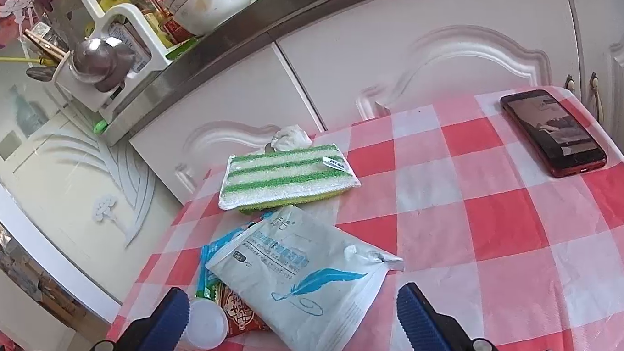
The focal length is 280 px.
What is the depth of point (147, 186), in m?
0.65
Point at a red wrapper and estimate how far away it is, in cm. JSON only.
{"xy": [242, 312], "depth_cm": 20.5}
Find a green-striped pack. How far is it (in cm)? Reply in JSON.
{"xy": [287, 176], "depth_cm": 26.8}
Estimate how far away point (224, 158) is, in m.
0.50
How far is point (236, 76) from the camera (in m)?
0.37
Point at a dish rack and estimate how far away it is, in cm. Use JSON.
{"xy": [113, 36], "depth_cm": 35.4}
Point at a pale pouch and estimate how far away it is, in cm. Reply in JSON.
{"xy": [301, 275], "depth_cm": 18.8}
